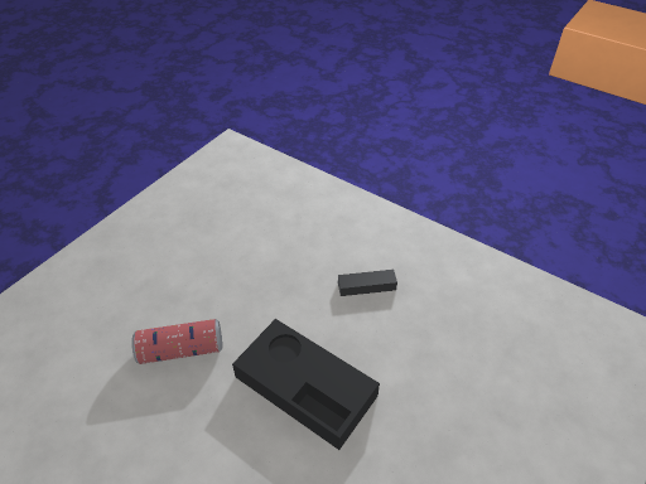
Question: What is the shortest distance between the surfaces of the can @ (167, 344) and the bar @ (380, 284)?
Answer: about 21.4 cm

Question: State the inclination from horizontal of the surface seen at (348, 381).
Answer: about 0 degrees

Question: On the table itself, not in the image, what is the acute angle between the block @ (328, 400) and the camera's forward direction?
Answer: about 54 degrees

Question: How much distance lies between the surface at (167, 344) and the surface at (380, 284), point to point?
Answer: about 36.9 cm

